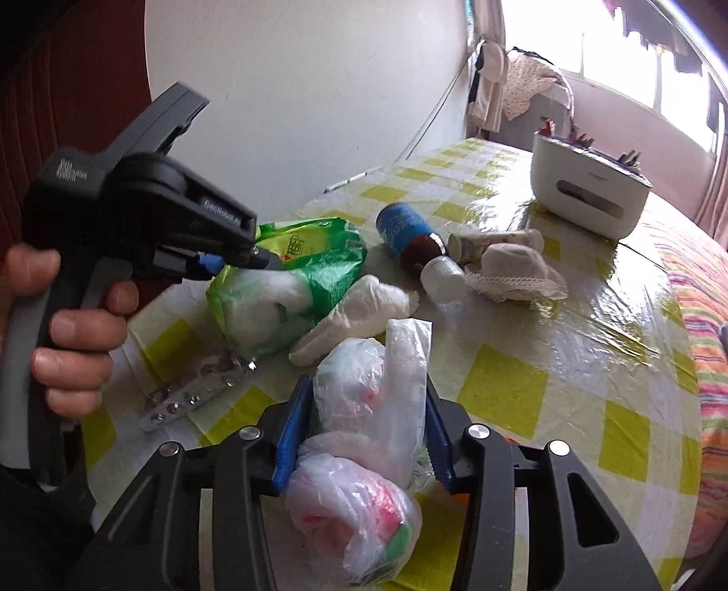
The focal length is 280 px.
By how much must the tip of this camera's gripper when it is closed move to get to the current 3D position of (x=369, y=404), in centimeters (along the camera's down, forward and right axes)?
(-0.2, -3.2, 0.1)

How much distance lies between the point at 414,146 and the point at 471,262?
900 mm

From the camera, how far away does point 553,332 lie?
18.8 cm

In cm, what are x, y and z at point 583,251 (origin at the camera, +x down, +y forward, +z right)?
(-7.4, 27.5, 28.4)

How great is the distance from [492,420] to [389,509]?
0.332 ft

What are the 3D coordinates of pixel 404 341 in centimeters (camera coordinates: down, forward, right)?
(1.2, 10.3, 1.5)

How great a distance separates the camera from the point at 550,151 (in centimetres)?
27.6

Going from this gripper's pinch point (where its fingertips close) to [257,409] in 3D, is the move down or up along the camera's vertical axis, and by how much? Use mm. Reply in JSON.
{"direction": "down", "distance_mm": 26}

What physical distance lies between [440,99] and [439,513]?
1.331m

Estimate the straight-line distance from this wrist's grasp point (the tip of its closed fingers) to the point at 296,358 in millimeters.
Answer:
59

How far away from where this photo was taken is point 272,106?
1.446 feet

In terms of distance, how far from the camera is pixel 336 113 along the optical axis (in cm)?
58.1

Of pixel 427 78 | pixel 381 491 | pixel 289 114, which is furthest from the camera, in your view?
pixel 427 78

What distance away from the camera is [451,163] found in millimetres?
503

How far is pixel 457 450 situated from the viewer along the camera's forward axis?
71mm

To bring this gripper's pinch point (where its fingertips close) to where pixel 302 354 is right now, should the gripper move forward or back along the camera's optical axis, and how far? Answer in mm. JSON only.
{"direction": "forward", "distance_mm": 39}

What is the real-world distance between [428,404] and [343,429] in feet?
0.105

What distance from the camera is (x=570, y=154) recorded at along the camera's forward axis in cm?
25.6

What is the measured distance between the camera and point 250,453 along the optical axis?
6.8 centimetres

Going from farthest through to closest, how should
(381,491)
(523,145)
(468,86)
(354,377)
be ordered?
1. (523,145)
2. (468,86)
3. (354,377)
4. (381,491)

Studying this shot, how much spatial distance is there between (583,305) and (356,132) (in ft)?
2.339

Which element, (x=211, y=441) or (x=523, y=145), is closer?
(x=211, y=441)

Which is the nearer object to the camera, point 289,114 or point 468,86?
point 289,114

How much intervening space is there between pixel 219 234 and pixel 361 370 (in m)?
0.092

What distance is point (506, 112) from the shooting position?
132.5cm

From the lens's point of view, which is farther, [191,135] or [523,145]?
[523,145]

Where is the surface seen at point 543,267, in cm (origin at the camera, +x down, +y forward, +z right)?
(-3.3, 18.7, 14.1)
